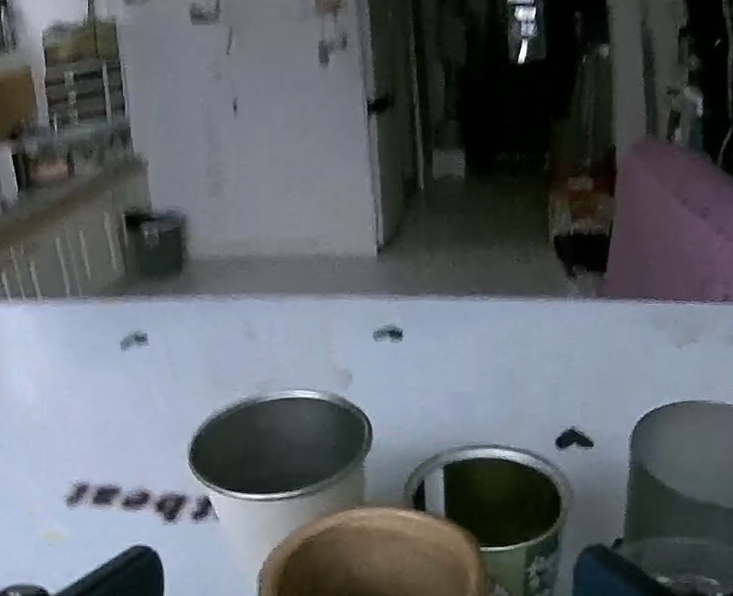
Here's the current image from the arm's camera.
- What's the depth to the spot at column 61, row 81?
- 2760 millimetres.
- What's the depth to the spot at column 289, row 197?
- 2973 millimetres.
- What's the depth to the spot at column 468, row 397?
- 505 millimetres.
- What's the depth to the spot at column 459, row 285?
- 2596 millimetres.
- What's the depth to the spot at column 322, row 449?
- 316 millimetres.
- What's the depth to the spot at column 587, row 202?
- 2743 millimetres.
